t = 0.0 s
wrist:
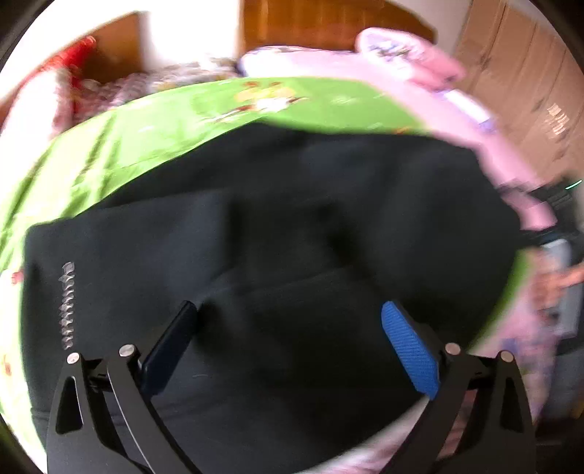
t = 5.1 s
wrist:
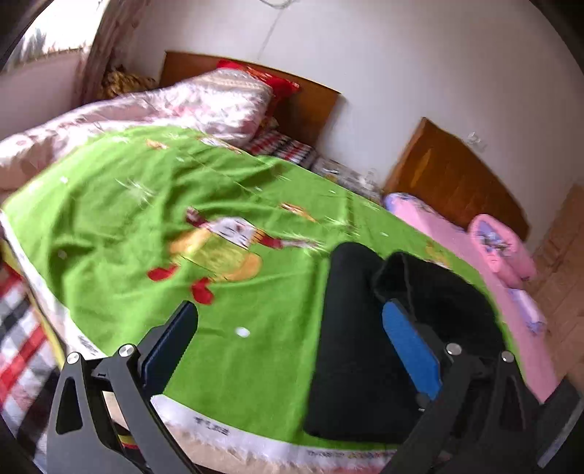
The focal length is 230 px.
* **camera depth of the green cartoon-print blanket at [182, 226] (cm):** 23.1
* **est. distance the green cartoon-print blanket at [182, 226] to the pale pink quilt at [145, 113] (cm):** 109.1
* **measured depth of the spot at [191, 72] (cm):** 126.8
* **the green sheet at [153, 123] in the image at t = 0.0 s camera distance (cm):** 25.9
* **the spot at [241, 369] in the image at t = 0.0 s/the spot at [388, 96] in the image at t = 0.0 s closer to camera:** spot at [241, 369] in the image at t = 0.0 s
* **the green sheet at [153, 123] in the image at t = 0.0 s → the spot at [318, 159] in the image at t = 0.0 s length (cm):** 25.5
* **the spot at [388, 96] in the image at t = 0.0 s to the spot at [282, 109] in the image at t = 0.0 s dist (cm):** 33.9
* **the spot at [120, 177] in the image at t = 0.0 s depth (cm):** 19.9
